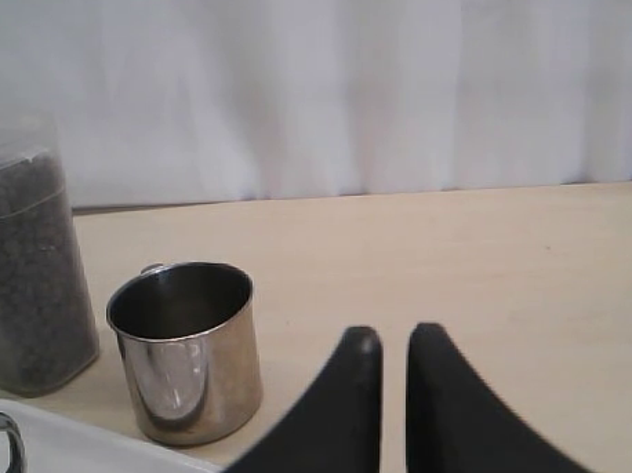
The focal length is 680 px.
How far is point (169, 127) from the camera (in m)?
0.683
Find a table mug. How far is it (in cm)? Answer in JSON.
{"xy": [186, 352], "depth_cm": 37.1}
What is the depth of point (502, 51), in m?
0.668
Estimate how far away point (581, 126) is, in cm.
71.3
